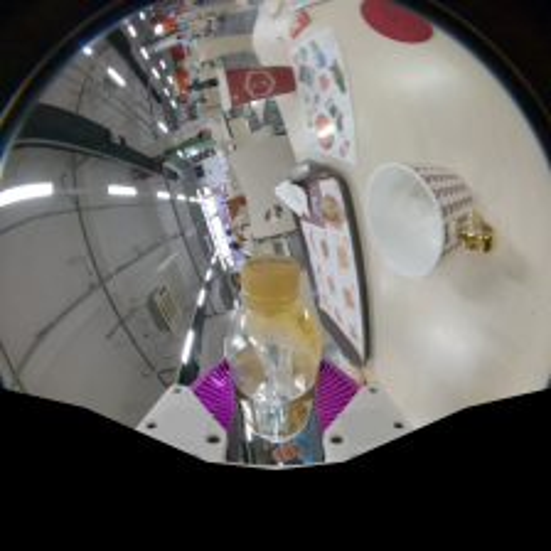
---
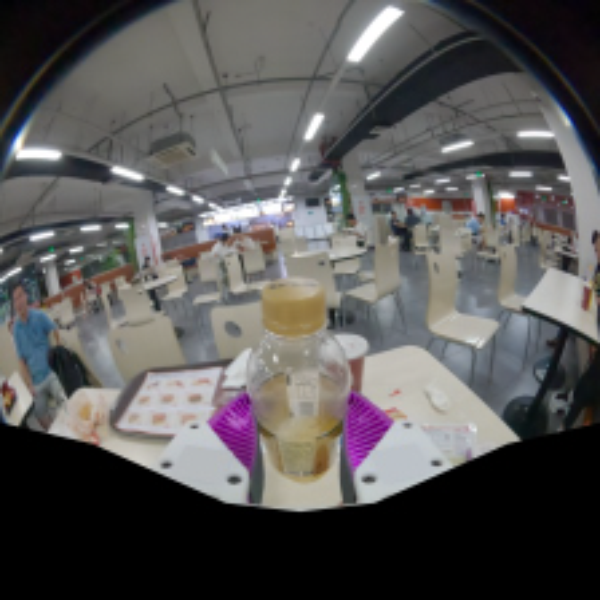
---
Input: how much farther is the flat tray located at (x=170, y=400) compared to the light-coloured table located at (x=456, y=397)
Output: 0.11 m.
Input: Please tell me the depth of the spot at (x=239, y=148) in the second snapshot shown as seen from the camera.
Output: 4.84 m.
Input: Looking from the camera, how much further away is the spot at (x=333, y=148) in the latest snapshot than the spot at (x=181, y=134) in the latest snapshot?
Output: 2.11 m.
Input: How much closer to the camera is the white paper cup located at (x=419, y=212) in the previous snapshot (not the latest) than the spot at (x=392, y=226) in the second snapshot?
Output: 6.39 m.
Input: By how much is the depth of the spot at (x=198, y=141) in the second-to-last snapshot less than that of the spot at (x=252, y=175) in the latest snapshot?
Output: 1.18 m.
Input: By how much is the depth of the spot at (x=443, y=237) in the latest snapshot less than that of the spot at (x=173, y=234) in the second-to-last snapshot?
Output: 3.65 m.
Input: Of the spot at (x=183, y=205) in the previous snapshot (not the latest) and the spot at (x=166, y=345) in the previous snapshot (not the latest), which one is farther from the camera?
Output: The spot at (x=183, y=205) in the previous snapshot (not the latest).
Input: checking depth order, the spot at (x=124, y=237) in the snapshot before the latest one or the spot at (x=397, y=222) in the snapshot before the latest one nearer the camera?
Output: The spot at (x=397, y=222) in the snapshot before the latest one.
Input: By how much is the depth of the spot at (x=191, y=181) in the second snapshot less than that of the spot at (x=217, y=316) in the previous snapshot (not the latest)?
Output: 1.38 m.
